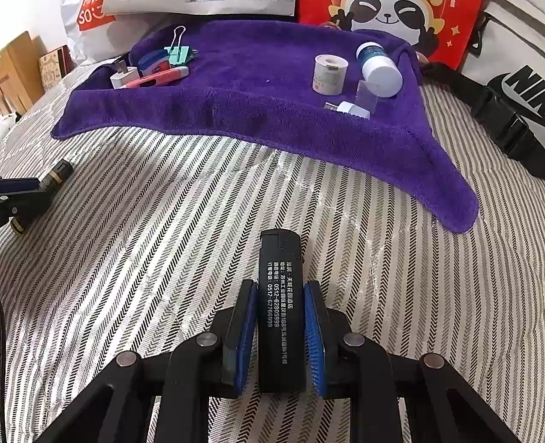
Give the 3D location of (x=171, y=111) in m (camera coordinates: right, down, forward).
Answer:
(-0.076, -0.082, 0.176)

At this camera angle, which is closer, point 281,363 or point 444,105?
point 281,363

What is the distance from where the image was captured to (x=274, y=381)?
97 millimetres

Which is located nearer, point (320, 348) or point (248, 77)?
point (320, 348)

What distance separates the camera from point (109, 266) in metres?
0.134

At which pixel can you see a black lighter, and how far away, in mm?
[281, 312], 111 mm

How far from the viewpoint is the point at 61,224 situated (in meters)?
0.151

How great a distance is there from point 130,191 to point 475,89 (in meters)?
0.381

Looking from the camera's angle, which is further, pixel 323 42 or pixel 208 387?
pixel 323 42

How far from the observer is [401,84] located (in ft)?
0.657

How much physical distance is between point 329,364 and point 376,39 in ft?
1.077

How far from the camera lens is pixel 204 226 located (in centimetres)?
14.9

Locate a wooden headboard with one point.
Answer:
(4, 76)

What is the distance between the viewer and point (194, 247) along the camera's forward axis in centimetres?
14.1

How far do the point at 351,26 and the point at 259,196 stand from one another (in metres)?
0.268

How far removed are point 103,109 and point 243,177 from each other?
165 millimetres

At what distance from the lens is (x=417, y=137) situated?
13.5 cm

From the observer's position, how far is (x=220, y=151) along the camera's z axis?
0.595ft

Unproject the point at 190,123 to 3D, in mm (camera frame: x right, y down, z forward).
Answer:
(-61, -73, 182)
